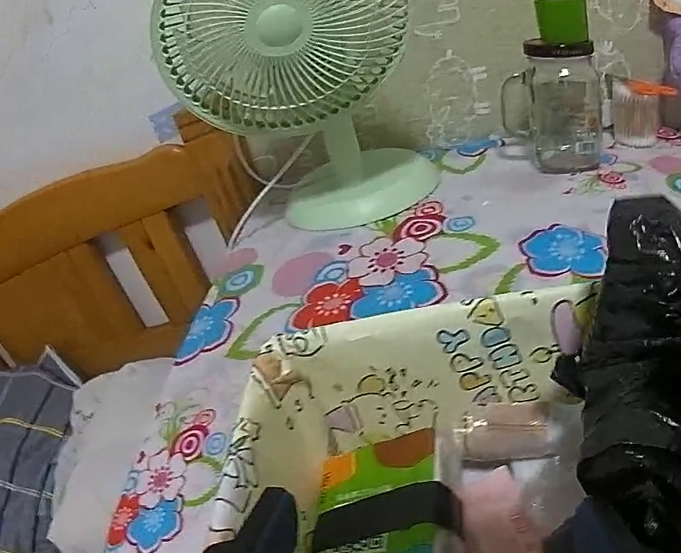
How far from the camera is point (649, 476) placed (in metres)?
0.09

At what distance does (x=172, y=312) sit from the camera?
0.77 meters

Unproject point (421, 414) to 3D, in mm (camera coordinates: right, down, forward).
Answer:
(32, 55, 191)

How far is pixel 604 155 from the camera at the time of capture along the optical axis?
0.48 metres

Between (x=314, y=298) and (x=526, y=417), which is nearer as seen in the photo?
(x=526, y=417)

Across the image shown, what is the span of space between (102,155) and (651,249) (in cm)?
70.4

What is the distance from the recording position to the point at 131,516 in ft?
0.85

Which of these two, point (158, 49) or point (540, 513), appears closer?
point (540, 513)

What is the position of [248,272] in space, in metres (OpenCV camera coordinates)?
(-0.087, -0.005, 0.463)

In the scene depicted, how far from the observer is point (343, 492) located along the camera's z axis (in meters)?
0.17

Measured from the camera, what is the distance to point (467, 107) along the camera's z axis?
57.9 cm

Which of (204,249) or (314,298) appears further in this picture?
(204,249)

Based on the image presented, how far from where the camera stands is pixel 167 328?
0.79 meters

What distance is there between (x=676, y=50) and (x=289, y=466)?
0.59 m

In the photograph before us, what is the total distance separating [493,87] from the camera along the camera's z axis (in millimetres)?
560

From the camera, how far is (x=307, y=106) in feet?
1.29

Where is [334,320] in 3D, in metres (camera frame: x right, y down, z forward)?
(-0.004, 0.032, 0.358)

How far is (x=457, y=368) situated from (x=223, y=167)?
0.51 metres

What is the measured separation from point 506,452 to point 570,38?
1.320ft

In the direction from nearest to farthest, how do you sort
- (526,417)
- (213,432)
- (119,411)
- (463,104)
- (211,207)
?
(526,417), (213,432), (119,411), (463,104), (211,207)

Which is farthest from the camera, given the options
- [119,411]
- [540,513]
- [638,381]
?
[119,411]

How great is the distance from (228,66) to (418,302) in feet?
0.79

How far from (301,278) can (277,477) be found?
10.79 inches
